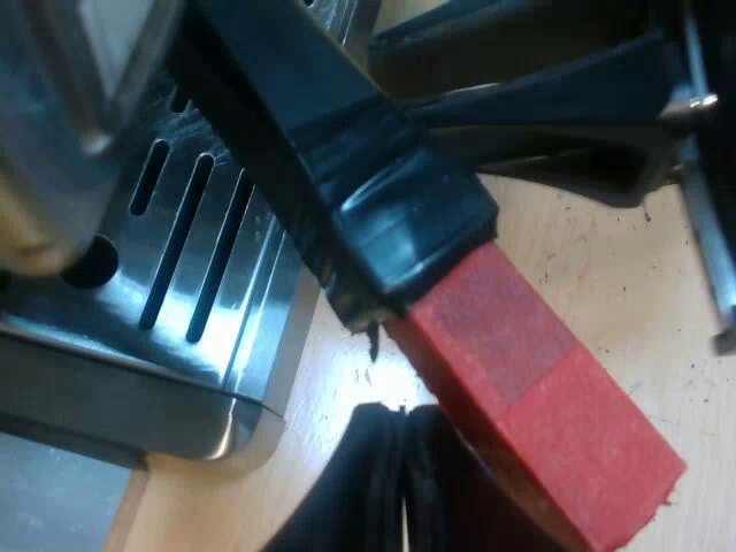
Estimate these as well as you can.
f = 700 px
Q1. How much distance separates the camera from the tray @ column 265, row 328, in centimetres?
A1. 24.1 cm

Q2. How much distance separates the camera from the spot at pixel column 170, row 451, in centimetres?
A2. 22.9 cm

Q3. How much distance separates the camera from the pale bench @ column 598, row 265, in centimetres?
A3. 33.4 cm

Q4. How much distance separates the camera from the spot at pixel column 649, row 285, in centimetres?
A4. 33.6 cm

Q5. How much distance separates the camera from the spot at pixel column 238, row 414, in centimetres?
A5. 23.4 cm

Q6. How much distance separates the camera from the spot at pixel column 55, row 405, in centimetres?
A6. 22.3 cm

